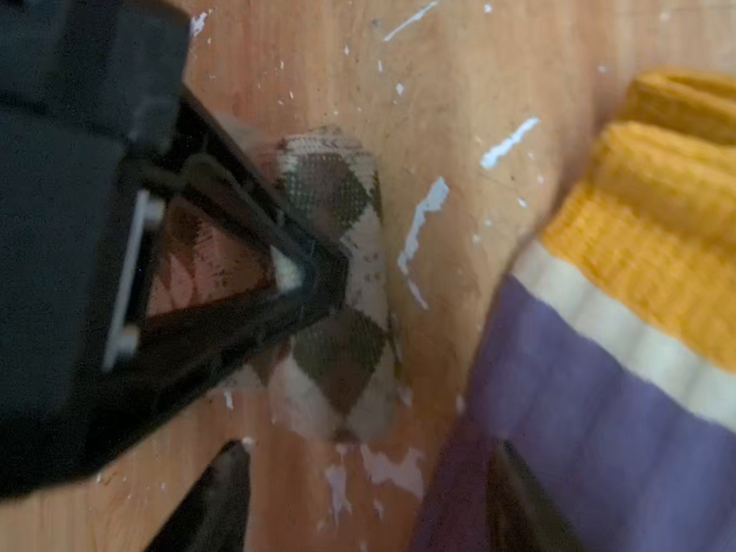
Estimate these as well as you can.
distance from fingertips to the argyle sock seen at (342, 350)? 39 mm
